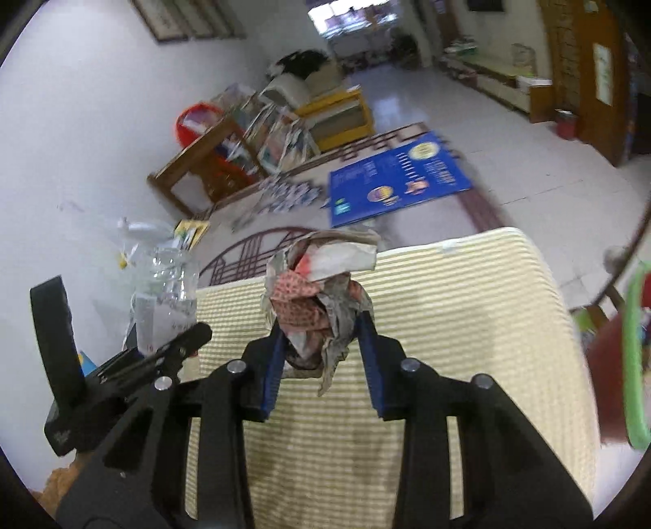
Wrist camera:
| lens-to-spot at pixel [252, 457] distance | 23 cm |
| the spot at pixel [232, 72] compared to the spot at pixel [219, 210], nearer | the spot at pixel [219, 210] |
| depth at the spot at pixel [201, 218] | 72 cm |
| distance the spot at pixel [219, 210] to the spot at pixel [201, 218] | 9 cm |
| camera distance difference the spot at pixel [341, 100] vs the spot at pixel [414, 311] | 135 cm |
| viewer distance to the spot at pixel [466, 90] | 219 cm |
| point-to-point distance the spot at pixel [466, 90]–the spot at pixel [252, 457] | 350 cm |
